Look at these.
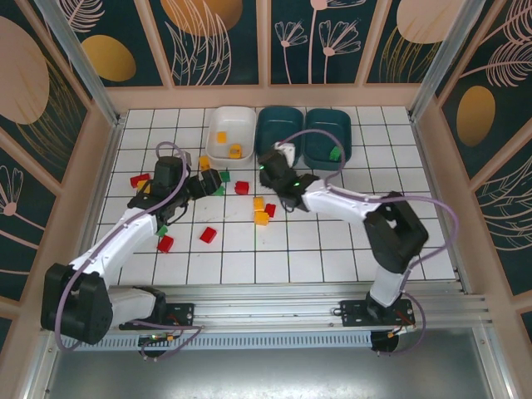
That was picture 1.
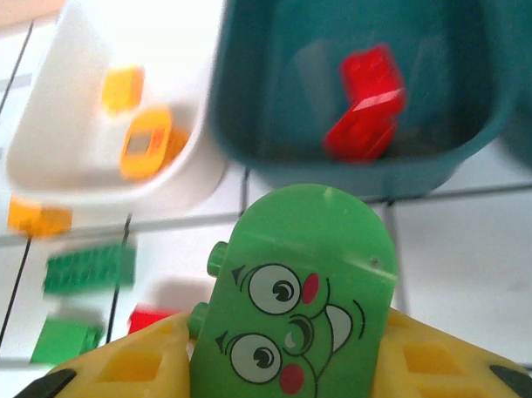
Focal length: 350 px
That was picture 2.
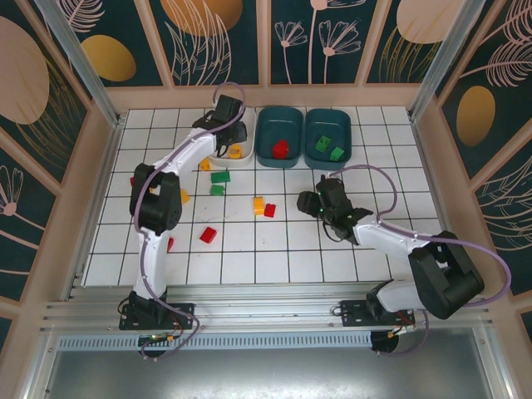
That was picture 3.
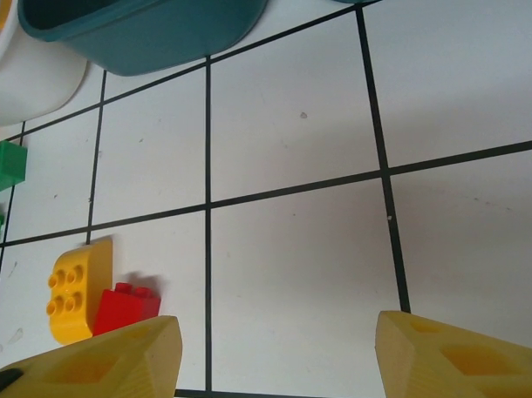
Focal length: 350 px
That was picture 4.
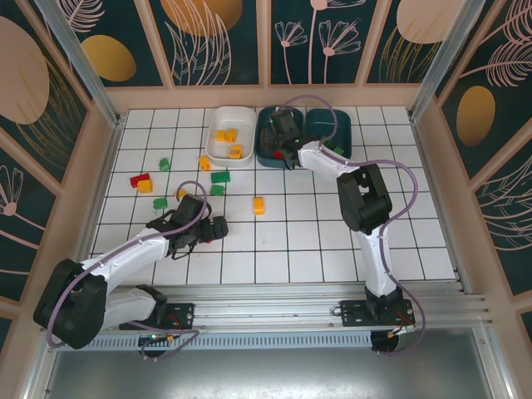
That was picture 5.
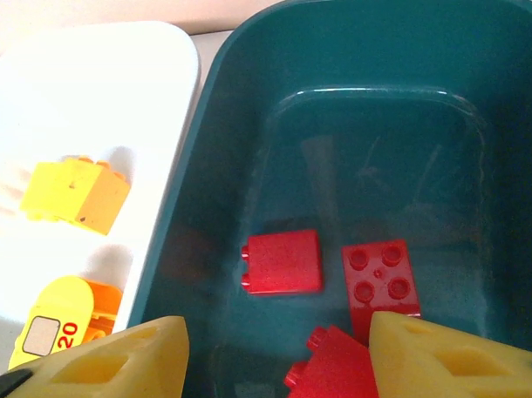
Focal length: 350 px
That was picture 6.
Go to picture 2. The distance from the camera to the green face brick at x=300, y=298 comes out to 2.7 inches.
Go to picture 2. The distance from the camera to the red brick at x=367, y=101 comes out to 9.3 inches.
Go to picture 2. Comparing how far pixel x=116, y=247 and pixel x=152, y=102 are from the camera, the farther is pixel x=152, y=102.
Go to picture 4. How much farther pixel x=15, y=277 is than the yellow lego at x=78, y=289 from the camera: 2.3 inches.
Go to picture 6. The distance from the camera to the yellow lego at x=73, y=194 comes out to 8.4 inches.
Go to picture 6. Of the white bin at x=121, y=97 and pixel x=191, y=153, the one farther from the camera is the white bin at x=121, y=97.
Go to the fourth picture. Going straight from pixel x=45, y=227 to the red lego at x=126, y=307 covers 4.8 inches.
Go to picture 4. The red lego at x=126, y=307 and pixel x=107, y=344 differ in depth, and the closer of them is pixel x=107, y=344.
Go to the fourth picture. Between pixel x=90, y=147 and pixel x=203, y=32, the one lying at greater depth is pixel x=90, y=147.
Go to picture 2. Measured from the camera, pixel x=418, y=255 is 8.2 inches away.
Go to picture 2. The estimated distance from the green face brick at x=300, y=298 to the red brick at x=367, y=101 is 7.8 inches.
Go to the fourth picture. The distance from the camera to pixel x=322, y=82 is 7.5 inches.
